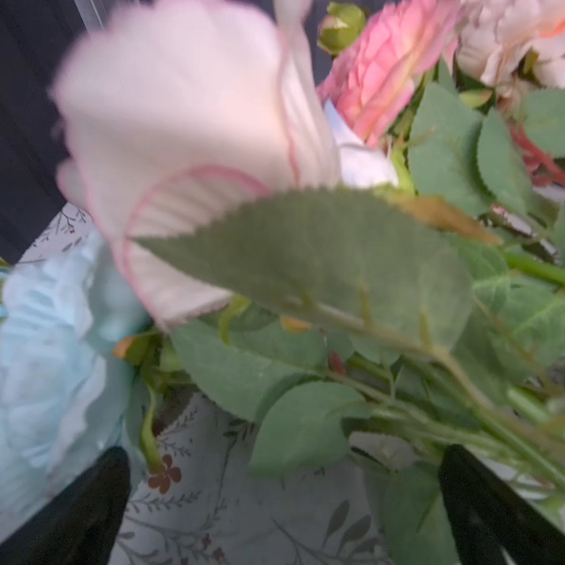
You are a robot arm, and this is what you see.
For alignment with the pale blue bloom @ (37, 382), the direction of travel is left.
